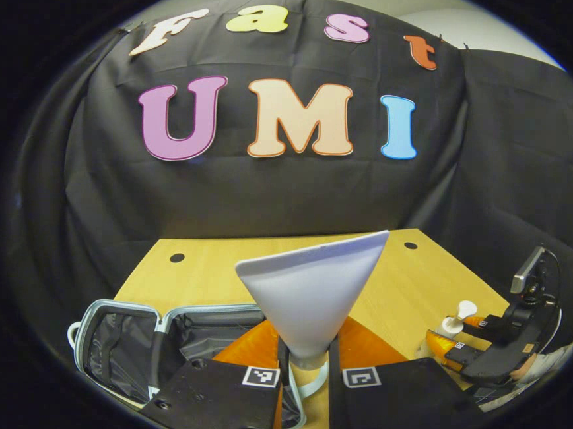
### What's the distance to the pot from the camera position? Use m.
I can't spot any pot.

### From where this photo was taken, how far away is the white squeeze tube? Use m.
0.077 meters

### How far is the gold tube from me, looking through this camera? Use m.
I can't see the gold tube here.

